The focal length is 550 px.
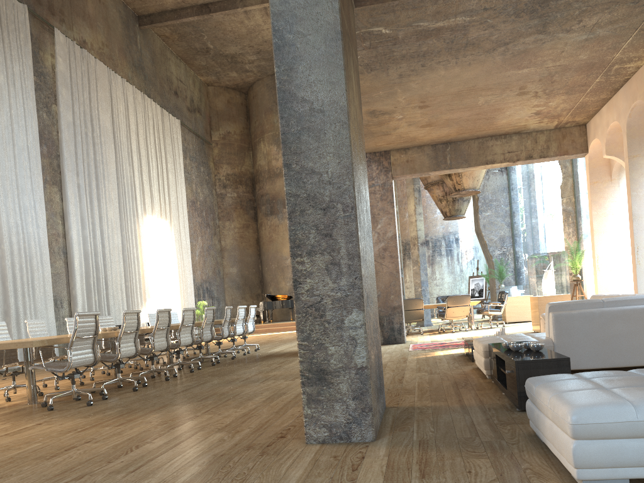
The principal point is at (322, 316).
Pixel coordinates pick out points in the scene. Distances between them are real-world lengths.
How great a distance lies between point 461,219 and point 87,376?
18594 millimetres

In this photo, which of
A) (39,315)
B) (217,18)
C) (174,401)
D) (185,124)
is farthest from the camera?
(185,124)

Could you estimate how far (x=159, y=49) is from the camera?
20.9 m

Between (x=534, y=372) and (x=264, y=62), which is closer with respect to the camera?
(x=534, y=372)

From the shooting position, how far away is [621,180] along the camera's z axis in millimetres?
24434

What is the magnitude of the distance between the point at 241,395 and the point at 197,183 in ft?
63.8

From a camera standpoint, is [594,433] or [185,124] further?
[185,124]

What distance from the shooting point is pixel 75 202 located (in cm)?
1467

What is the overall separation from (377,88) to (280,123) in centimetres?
482

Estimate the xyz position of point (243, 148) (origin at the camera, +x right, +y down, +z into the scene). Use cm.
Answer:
(-381, -811, 2664)

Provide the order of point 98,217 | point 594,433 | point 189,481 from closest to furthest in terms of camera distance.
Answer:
point 594,433
point 189,481
point 98,217

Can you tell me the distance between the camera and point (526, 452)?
116 inches

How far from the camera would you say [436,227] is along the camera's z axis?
943 inches

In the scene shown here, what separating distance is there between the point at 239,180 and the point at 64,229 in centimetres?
1303

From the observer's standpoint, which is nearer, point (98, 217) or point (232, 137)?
point (98, 217)

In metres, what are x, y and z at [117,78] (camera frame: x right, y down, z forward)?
(-6.41, -7.45, 17.31)

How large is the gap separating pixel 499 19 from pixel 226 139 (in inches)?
852

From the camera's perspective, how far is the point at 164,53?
21.3 metres

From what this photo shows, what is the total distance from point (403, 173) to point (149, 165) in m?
11.3

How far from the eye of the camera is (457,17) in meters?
5.96

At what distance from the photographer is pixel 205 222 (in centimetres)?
2426

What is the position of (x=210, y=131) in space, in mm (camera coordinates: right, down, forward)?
(-5186, -8571, 25677)

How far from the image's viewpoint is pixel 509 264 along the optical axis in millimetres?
16791
